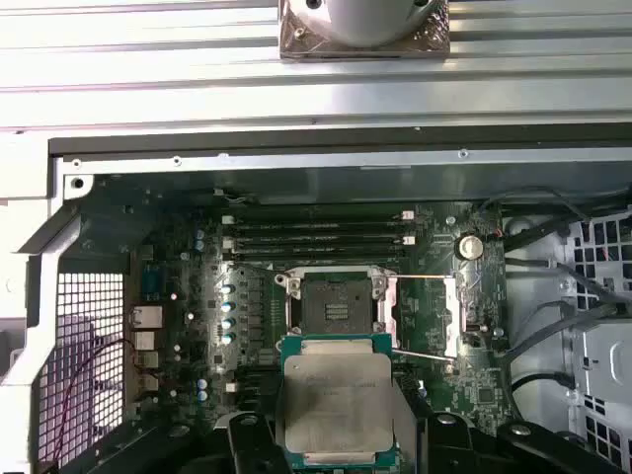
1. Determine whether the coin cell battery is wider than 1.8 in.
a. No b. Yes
a
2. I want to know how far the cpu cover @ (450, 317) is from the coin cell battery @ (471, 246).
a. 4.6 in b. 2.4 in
b
